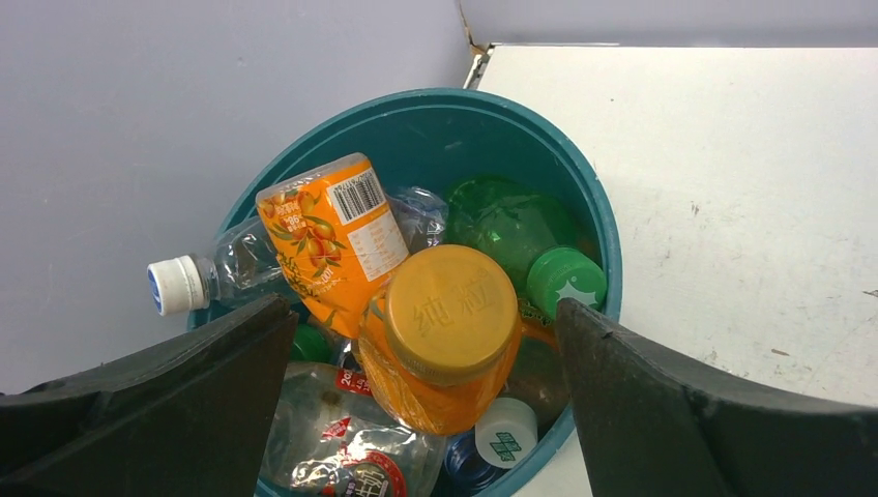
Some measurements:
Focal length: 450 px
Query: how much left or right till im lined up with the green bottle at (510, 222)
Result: It comes to 0.040 m right.
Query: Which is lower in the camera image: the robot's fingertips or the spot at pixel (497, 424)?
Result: The spot at pixel (497, 424) is lower in the camera image.
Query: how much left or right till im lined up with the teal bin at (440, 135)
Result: It comes to 0.006 m right.
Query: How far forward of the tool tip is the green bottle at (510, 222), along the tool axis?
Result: Around 0.068 m forward.
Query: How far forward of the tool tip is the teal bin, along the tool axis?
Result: I'd say 0.167 m.
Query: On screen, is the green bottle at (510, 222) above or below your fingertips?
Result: The green bottle at (510, 222) appears above the fingertips in the photo.
